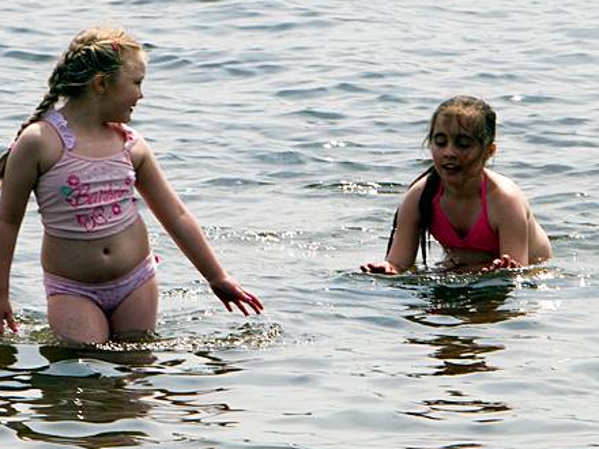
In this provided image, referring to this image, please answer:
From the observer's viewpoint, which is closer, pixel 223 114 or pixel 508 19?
pixel 223 114

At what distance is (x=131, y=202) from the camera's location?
16.4 m

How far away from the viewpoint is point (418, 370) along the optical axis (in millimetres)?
15532

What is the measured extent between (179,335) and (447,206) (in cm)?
315

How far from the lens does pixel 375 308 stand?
1824 cm

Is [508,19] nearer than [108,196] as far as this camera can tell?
No

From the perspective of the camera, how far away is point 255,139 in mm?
26715

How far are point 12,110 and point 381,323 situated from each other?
11114 mm

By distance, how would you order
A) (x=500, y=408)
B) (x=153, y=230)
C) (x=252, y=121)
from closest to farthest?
(x=500, y=408) → (x=153, y=230) → (x=252, y=121)

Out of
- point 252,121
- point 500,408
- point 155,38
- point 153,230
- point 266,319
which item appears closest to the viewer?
point 500,408

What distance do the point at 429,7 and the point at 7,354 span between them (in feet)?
69.4

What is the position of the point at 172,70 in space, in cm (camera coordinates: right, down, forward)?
(-109, -133, 3136)

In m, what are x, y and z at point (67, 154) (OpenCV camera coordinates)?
(-1.01, -0.31, 15.91)

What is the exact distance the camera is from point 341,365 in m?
15.8

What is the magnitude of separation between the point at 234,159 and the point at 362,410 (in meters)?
11.4

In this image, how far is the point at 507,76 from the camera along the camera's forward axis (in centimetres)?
3100

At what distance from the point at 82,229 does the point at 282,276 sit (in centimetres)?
394

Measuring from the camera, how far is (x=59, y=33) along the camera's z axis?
3391cm

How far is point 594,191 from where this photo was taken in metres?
24.0

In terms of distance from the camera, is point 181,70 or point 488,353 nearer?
point 488,353

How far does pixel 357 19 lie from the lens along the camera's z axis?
117 ft

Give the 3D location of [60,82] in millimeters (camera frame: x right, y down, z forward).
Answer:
(-1050, -626, 16066)

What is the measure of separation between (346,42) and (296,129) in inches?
252
